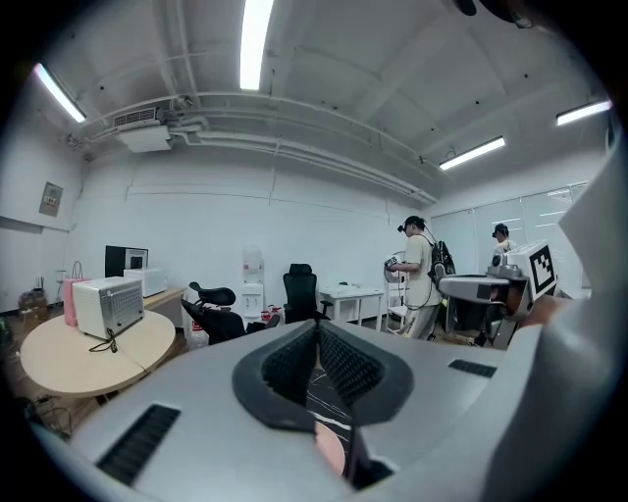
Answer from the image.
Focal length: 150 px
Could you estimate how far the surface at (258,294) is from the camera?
179 cm
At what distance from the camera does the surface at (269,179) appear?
219 cm
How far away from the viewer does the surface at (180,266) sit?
163 cm
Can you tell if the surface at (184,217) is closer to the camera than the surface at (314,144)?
Yes
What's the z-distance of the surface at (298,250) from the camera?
224 cm
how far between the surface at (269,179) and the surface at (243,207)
61 cm
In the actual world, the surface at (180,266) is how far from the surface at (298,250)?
175 cm
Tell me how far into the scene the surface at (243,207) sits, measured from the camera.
202 cm
